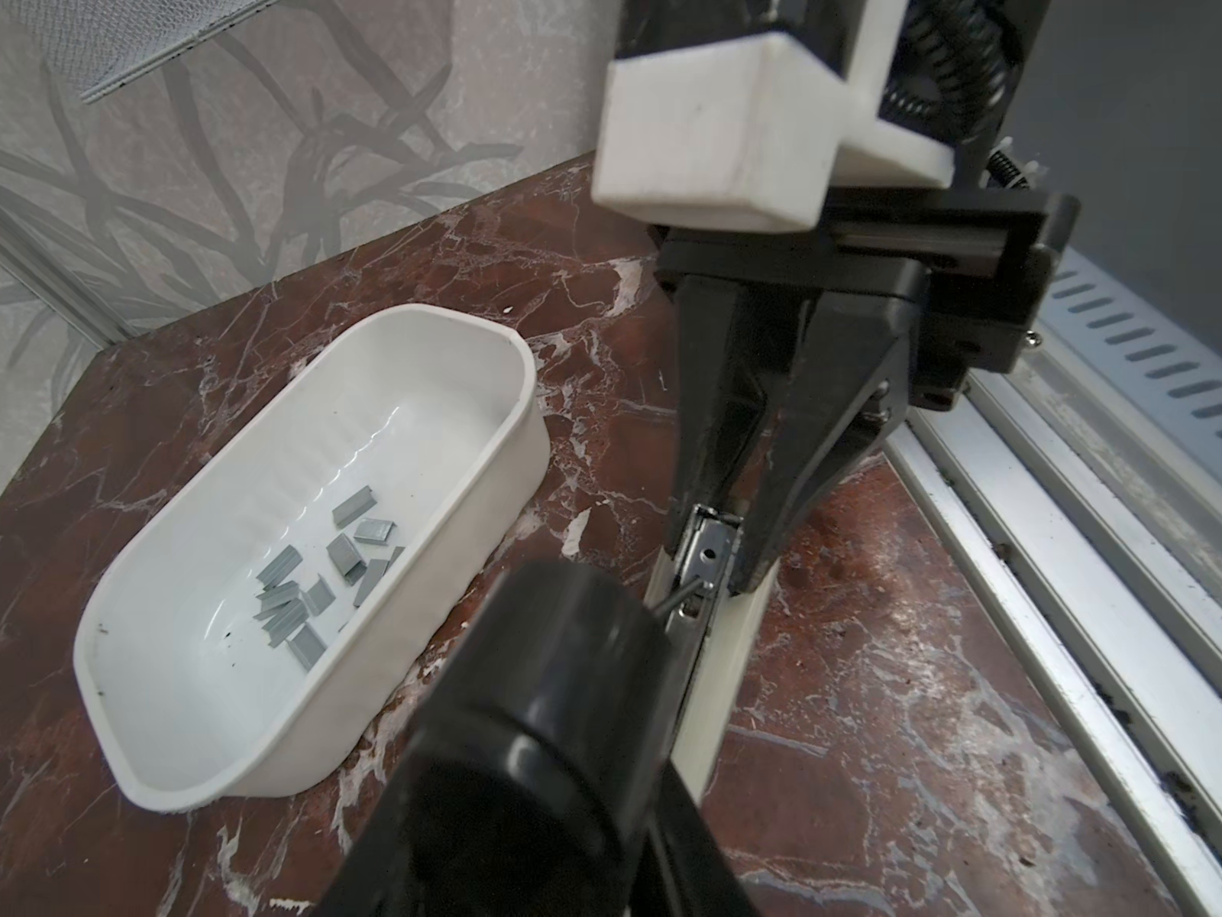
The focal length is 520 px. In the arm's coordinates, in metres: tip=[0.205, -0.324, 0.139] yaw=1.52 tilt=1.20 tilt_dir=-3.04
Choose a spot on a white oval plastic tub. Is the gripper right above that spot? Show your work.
White oval plastic tub: at (489, 491)
Where the gripper would land: (533, 753)
Offset right in the picture ≈ -0.052 m
Offset up in the picture ≈ 0.125 m
Picture right, in the arm's axes = (cos(yaw), sin(yaw)) = (cos(1.52), sin(1.52)) = (0.051, 0.999)
Picture up, in the arm's axes = (-sin(yaw), cos(yaw)) = (-0.999, 0.051)
Move = offset right · picture right + offset up · picture up = -0.052 · (0.051, 0.999) + 0.125 · (-0.999, 0.051) = (-0.128, -0.046) m
Target = tip + move = (0.205, -0.324) + (-0.128, -0.046) = (0.077, -0.370) m
Length of the move = √((-0.128)² + (-0.046)²) = 0.136 m
Lined up (within 0.02 m)? 0.136 ≥ 0.02, so no
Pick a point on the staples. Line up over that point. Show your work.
Staples: at (315, 587)
Where the gripper would land: (533, 753)
Offset right in the picture ≈ -0.180 m
Offset up in the picture ≈ 0.120 m
Picture right, in the arm's axes = (cos(yaw), sin(yaw)) = (cos(1.52), sin(1.52)) = (0.051, 0.999)
Picture up, in the arm's axes = (-sin(yaw), cos(yaw)) = (-0.999, 0.051)
Move = offset right · picture right + offset up · picture up = -0.180 · (0.051, 0.999) + 0.120 · (-0.999, 0.051) = (-0.129, -0.174) m
Target = tip + move = (0.205, -0.324) + (-0.129, -0.174) = (0.076, -0.498) m
Length of the move = √((-0.129)² + (-0.174)²) = 0.217 m
Already lined up (within 0.02 m)? 0.217 ≥ 0.02, so no
